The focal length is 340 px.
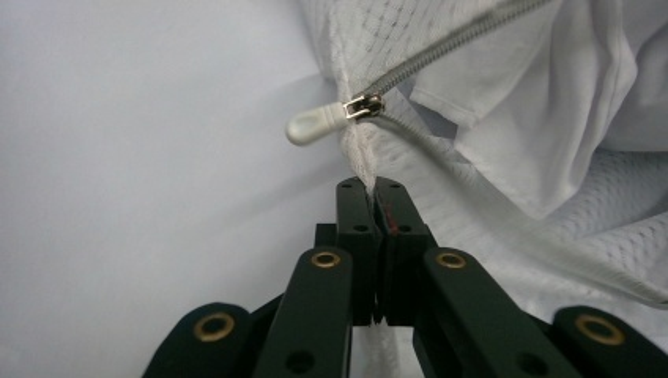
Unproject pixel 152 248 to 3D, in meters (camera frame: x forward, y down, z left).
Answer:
(0.142, 0.024, 0.076)

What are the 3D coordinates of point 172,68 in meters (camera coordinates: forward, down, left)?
(0.212, -0.075, 0.101)

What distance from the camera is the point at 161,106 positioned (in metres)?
0.191

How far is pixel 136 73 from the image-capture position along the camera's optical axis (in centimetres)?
20.6

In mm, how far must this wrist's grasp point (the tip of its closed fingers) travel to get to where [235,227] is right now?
66

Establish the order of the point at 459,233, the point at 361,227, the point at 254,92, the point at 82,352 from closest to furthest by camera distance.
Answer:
the point at 361,227 < the point at 82,352 < the point at 459,233 < the point at 254,92

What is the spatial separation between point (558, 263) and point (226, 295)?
140mm

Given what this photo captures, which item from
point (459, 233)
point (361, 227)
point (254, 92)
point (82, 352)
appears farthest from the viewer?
point (254, 92)

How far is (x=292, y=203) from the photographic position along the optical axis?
0.160 m

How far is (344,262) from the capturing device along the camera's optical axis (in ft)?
0.235

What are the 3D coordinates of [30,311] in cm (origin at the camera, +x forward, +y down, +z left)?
(12.3, 4.4, 11.0)

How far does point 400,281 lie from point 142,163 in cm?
14.4

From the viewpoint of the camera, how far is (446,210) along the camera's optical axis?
162mm

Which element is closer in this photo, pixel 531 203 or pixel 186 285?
pixel 186 285

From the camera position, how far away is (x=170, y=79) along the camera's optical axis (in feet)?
0.675

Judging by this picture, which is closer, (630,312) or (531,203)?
(630,312)

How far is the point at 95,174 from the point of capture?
6.33 inches

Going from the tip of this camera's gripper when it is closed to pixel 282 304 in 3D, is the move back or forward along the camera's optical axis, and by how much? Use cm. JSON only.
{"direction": "back", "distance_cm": 5.5}

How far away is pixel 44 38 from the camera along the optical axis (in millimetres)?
218

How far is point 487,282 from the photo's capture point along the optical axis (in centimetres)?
6.5

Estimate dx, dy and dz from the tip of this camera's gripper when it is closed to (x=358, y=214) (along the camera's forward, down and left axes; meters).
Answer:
(-0.025, -0.001, 0.003)

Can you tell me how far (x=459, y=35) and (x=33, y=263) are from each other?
0.616 feet

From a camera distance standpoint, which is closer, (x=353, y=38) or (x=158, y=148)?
(x=353, y=38)

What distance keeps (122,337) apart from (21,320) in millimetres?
36

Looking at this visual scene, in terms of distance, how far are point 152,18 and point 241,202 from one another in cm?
17.7

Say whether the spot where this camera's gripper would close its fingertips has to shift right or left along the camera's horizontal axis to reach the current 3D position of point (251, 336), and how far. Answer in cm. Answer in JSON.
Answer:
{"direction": "left", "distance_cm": 2.4}
